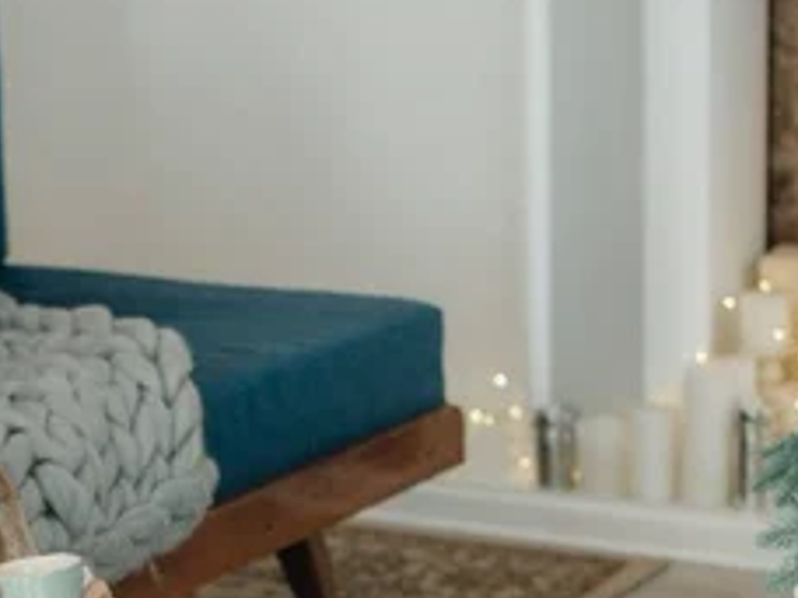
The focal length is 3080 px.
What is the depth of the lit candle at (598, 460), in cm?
418.8
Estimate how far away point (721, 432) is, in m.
4.12
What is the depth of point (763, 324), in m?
4.25
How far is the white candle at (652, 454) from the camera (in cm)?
414.5
